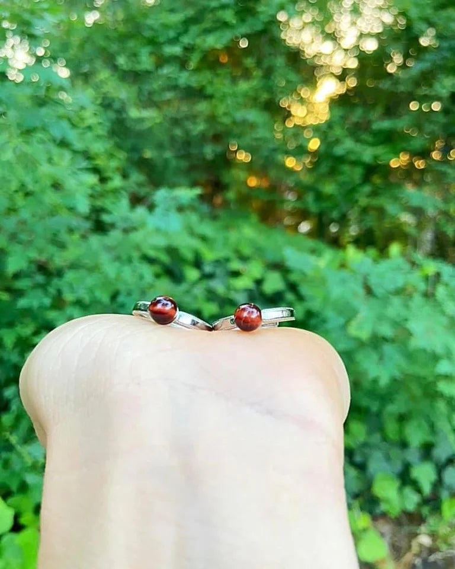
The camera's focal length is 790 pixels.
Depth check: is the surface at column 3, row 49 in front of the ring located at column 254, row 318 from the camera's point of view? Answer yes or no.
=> No
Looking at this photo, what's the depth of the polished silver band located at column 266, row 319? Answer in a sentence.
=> The camera's distance to the polished silver band located at column 266, row 319 comes out to 7.2 inches.
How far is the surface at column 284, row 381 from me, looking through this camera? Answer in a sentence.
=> The surface at column 284, row 381 has a depth from the camera of 6.7 inches.
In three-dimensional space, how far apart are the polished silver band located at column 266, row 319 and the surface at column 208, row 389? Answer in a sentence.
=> Going straight from the polished silver band located at column 266, row 319 to the surface at column 208, row 389 covers 0.9 inches.
